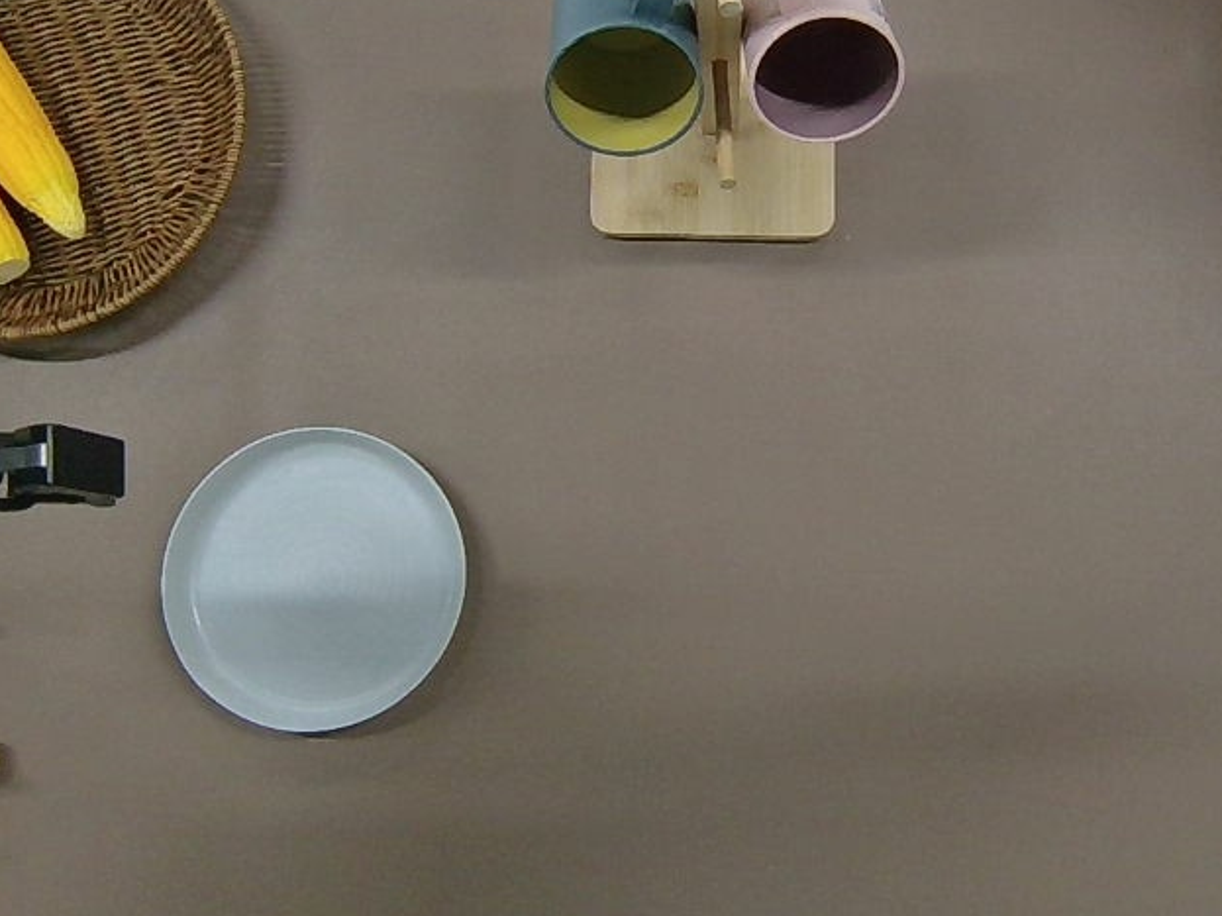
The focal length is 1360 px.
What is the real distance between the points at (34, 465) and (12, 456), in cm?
1.2
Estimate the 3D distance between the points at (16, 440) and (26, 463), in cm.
4.2
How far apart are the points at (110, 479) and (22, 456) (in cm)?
5.1
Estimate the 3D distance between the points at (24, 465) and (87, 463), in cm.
3.0
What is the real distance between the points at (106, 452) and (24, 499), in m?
0.040
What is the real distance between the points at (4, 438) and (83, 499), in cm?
4.5
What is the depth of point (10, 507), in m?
0.616
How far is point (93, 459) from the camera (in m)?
0.622
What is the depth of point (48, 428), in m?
0.594
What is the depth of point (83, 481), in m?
0.610
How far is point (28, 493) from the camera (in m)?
0.623
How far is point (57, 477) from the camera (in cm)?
59.4
